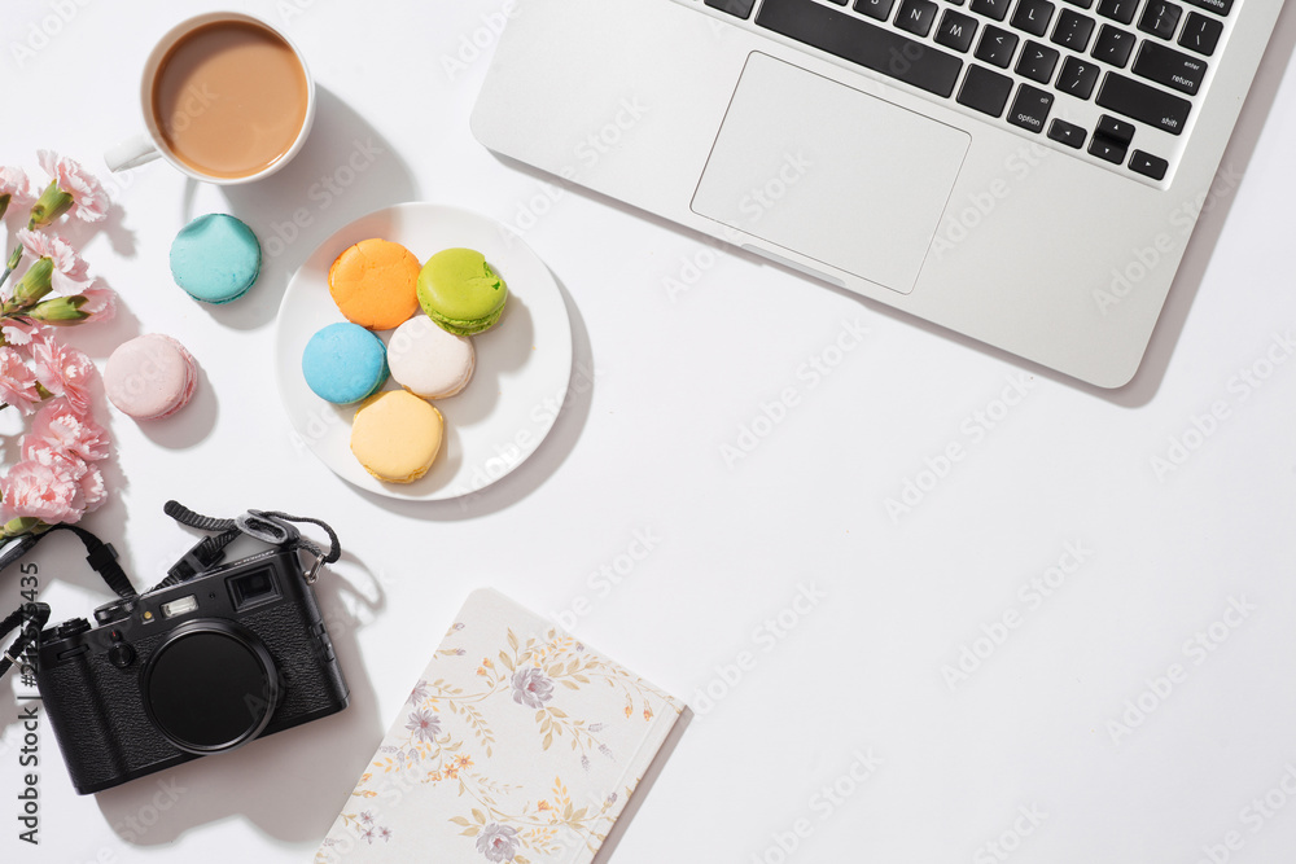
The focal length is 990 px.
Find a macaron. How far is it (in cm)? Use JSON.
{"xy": [375, 284], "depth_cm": 44.8}
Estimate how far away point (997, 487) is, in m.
0.481
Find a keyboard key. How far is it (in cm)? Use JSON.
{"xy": [1143, 102], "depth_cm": 42.5}
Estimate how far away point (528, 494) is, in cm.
47.6
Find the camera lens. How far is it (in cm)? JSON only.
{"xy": [210, 687], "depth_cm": 43.6}
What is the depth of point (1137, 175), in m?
0.434
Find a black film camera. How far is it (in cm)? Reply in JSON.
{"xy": [189, 671], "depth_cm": 43.4}
